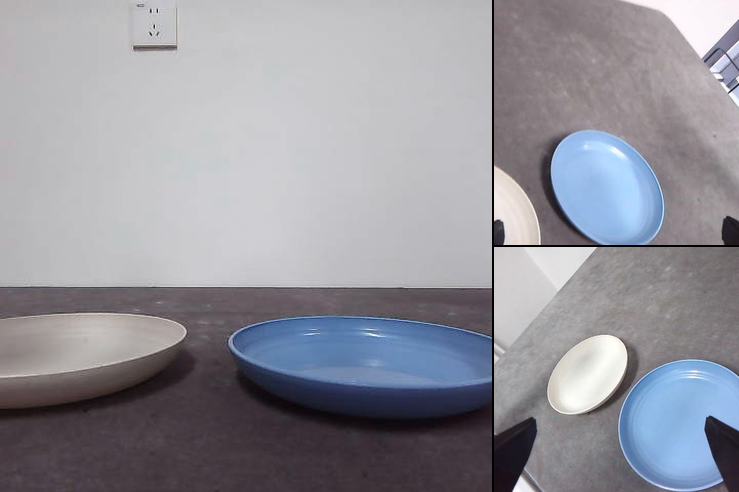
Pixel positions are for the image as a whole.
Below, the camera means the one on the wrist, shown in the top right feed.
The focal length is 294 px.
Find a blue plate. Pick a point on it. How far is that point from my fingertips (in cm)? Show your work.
Where the fingertips would meet: at (616, 226), depth ≈ 12.3 cm
Blue plate: at (606, 188), depth ≈ 46.2 cm
Forward = object depth - fingertip depth = 46.2 - 12.3 = 33.9 cm
Right of the fingertips ≈ -1.3 cm
Down from the fingertips ≈ 2.1 cm
Distance = √(forward² + right² + down²) = √(33.9² + (-1.3)² + 2.1²) = 34.0 cm
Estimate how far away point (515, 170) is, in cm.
39.7
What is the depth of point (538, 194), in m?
0.396
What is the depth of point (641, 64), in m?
0.779
